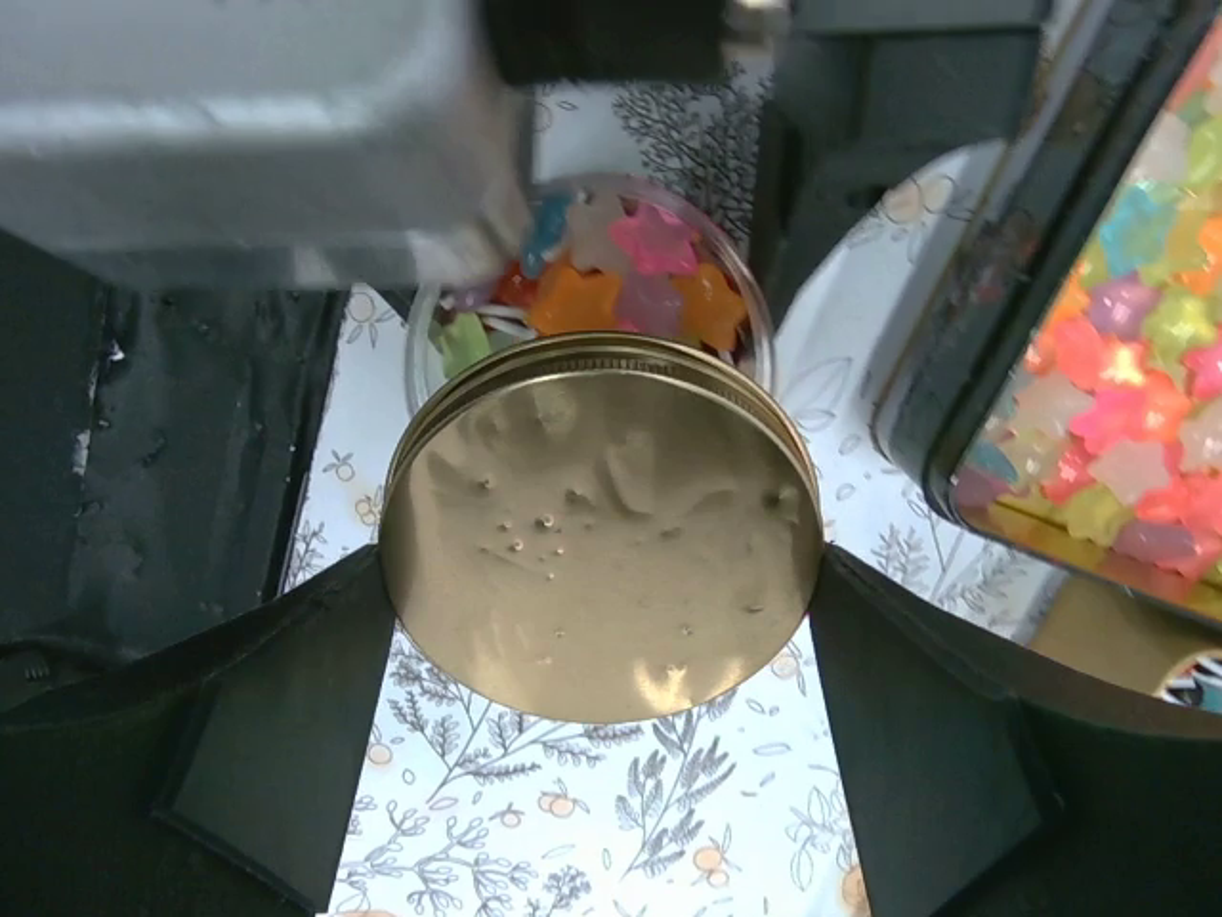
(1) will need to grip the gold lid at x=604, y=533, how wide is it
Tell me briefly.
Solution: Roughly 77 millimeters.
